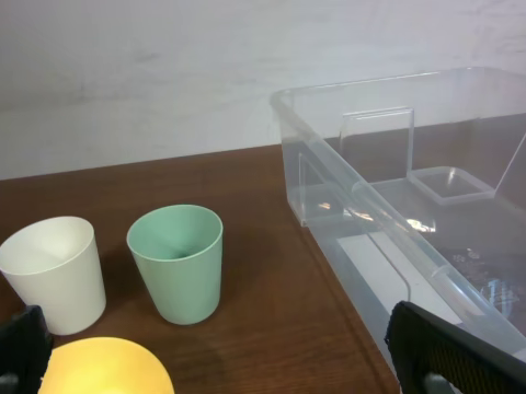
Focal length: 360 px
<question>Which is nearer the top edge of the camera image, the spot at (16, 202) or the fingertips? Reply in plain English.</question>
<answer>The spot at (16, 202) is closer to the top edge than the fingertips.</answer>
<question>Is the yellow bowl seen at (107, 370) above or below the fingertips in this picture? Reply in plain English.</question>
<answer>In the picture, the yellow bowl seen at (107, 370) is below the fingertips.</answer>
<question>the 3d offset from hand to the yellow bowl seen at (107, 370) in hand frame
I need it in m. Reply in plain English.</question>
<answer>I can touch the yellow bowl seen at (107, 370) with my fingertips by moving 0.081 m left, 0.149 m down and 0.101 m forward.</answer>
